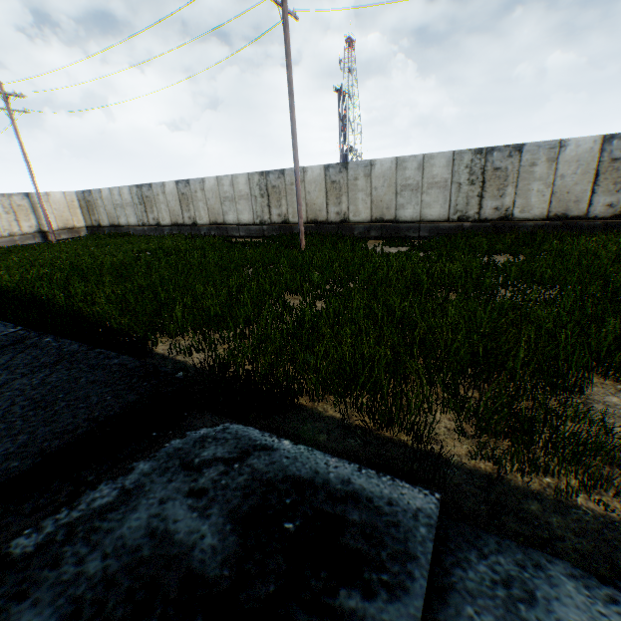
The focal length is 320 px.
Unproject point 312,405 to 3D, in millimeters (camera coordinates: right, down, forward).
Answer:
(26, 1240, 4178)

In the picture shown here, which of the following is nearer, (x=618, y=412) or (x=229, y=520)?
(x=229, y=520)

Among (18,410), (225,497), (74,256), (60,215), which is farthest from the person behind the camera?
(60,215)

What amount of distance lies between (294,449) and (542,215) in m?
14.6

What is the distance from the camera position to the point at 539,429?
3206 mm

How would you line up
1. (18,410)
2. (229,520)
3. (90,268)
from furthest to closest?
(90,268), (18,410), (229,520)

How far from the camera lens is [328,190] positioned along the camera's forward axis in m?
16.7

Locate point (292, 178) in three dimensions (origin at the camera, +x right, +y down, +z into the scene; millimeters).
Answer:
(-977, -7172, 17389)

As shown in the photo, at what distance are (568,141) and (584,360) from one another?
11.9 m

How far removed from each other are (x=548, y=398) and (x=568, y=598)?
2.41 m

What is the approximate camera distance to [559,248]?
10752 millimetres

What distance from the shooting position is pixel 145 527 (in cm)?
223

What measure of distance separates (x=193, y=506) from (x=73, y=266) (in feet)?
43.7

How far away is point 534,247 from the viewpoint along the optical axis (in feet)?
36.5

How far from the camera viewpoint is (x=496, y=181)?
13.2 metres

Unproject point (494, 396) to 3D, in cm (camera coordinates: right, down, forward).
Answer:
(215, 100, 370)

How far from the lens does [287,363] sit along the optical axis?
515 centimetres

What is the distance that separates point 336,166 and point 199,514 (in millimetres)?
16410

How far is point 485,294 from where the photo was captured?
6.99m

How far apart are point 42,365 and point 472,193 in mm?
15348

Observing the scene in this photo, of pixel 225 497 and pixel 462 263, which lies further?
pixel 462 263

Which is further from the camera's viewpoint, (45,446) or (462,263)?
(462,263)

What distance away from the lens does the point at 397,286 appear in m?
7.82
